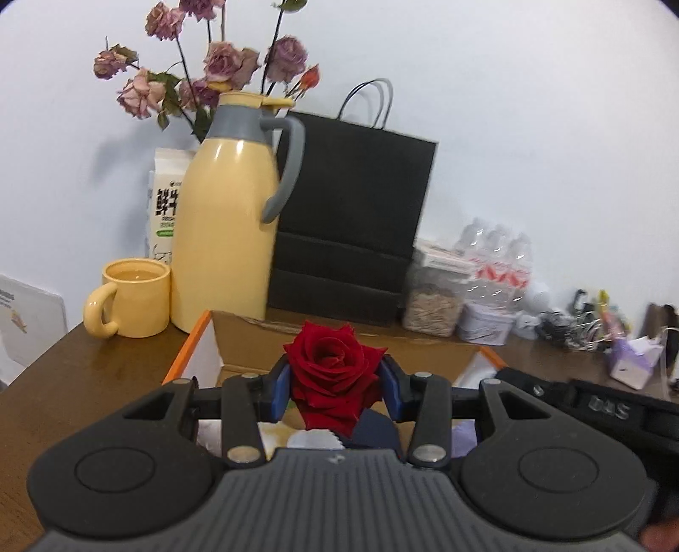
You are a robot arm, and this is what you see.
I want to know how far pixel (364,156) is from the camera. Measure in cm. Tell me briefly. From the viewpoint of this photo, pixel (364,156) is 47.8 centimetres away.
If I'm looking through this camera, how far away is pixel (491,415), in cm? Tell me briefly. Along the camera's viewing axis, pixel (491,415) is 7.4 centimetres out.
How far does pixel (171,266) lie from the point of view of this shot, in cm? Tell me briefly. The estimated depth of pixel (171,266) from the camera is 37.5 centimetres.
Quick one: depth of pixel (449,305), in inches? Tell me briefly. The camera is separated from pixel (449,305) by 21.2 inches.
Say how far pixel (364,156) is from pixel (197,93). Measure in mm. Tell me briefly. Taking depth into account, pixel (364,156) and pixel (197,93) are 275 millimetres apart.
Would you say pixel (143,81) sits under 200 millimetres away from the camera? No.
